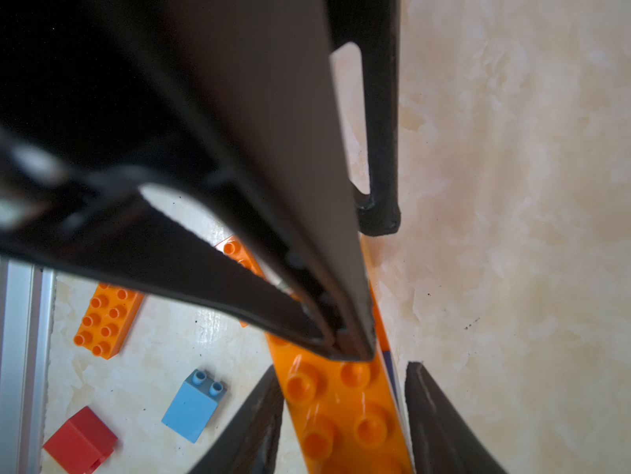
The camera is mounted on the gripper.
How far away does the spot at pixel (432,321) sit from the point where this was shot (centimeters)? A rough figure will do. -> Its depth is about 21cm.
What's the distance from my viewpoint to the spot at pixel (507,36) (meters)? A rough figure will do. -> Looks like 0.18m.
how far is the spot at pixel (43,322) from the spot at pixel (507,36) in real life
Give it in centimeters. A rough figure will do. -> approx 43cm
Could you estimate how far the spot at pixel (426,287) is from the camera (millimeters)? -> Approximately 208mm.
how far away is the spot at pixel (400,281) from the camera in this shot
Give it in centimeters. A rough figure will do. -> Maybe 21cm.
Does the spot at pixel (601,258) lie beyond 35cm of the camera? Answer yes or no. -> No.
